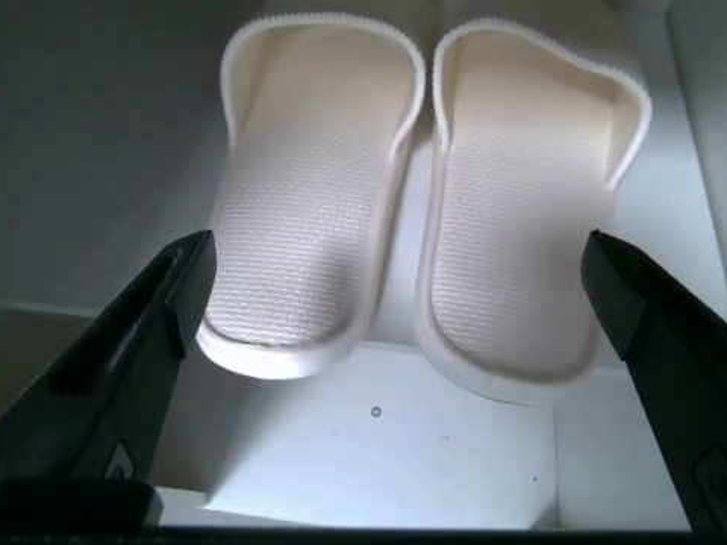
Q1. Tell me the distance between the camera and the white slippers at (x=318, y=227).
A1. 183mm.

Q2. What distance is the point at (x=208, y=471) from the camera at?
A2. The camera is 361mm from the point at (x=208, y=471).

Q3. What's the distance between the point at (x=561, y=501) and the white slippers at (x=318, y=227)?
A3. Just about 291mm.

Q4. For this photo, is the point at (x=185, y=44) or the point at (x=391, y=473) closer to the camera?
A4. It's the point at (x=185, y=44).

Q5. Check whether the distance from the camera to the point at (x=494, y=376) is below 100mm. (yes/no)
A5. No

Q6. Let me know the depth of the point at (x=561, y=501).
A6. Roughly 349mm from the viewpoint.

Q7. Find the depth of the point at (x=589, y=199).
A7. It's about 185mm away.

